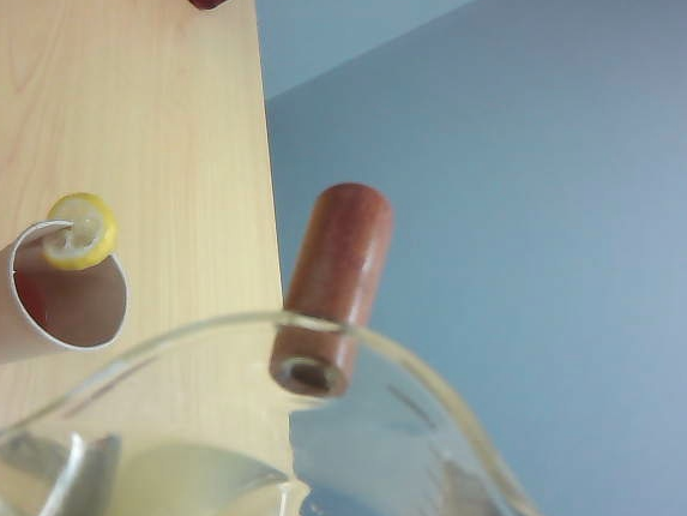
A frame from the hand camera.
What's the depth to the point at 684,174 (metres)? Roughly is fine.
1.53
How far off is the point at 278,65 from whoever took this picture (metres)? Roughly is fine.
2.36
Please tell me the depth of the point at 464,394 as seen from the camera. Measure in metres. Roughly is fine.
1.59
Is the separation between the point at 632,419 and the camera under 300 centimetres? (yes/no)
yes
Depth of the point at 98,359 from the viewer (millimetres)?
416
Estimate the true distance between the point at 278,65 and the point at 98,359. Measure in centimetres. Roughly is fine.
214
